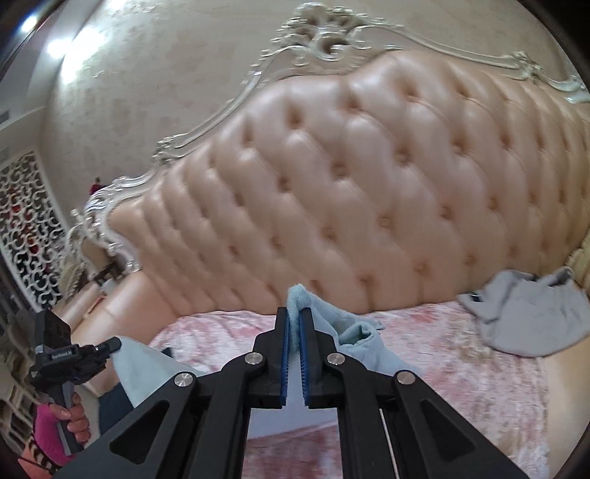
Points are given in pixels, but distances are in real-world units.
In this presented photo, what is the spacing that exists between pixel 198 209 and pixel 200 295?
0.32 meters

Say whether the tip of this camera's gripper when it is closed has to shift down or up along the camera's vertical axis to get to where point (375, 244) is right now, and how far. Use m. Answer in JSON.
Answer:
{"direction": "up", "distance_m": 0.058}

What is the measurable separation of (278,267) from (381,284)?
0.26 metres

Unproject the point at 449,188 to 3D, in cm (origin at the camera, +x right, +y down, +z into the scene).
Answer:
(32.4, -13.6, 37.3)

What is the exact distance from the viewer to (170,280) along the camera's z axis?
2.550 ft

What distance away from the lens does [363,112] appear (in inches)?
15.05

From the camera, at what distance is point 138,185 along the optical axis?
80.2 cm

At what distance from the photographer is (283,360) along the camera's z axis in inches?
3.18

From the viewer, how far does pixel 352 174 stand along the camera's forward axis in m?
0.43

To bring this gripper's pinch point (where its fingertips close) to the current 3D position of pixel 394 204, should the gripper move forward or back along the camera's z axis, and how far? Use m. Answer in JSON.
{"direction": "forward", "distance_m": 0.298}

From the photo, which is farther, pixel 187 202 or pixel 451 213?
pixel 187 202

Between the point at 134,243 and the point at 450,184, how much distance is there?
1069mm

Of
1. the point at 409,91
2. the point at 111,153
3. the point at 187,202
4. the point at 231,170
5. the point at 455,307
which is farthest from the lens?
the point at 111,153

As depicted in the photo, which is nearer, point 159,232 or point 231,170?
point 231,170

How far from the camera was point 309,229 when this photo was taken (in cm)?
51.2

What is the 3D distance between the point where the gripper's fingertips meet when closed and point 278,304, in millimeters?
539

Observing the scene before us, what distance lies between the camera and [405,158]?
0.38 meters

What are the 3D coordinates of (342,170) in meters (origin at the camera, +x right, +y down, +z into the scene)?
(0.103, -0.173, 0.435)

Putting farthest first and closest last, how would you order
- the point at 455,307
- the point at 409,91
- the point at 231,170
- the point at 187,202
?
1. the point at 187,202
2. the point at 231,170
3. the point at 455,307
4. the point at 409,91

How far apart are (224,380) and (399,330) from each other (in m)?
0.47

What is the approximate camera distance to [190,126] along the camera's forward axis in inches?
28.27

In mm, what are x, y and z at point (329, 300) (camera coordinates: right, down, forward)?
(99, 121, 588)

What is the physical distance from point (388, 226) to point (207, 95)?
74.3 cm

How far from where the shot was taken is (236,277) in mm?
656

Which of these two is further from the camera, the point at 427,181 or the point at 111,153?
the point at 111,153

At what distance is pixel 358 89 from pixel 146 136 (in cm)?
92.5

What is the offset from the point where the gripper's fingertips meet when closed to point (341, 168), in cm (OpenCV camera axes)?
(9.9, -21.3, 30.5)
